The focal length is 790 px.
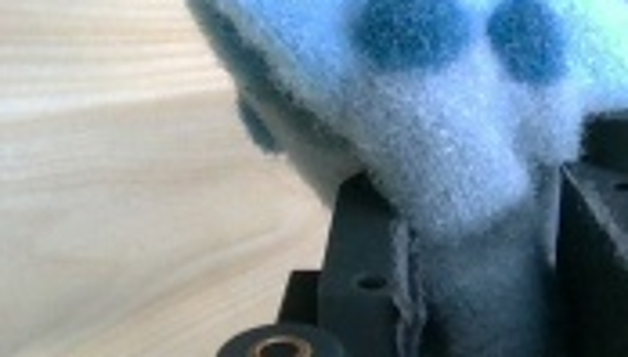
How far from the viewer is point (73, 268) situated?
0.244 meters

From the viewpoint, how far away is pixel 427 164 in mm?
88

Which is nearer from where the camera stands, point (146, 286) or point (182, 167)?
point (146, 286)

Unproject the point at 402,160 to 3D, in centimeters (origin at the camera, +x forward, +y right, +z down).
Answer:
(8.8, 1.0, -0.2)

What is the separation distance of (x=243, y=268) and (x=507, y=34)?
0.205m

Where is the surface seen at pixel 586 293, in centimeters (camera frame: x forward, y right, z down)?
(8.3, 3.0, 1.3)

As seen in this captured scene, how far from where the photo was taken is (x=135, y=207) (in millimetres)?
269

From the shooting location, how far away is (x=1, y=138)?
248mm

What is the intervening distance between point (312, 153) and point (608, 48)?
0.136 feet

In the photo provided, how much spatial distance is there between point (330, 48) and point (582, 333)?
42 millimetres

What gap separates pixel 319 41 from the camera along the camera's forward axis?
0.086 metres

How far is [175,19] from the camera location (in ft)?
1.043

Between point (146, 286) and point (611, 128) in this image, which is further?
point (146, 286)

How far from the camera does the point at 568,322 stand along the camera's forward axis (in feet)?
0.294

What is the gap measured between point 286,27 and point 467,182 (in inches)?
1.04

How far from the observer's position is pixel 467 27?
0.304 ft

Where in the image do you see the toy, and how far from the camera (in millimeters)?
(377, 1), 88 millimeters
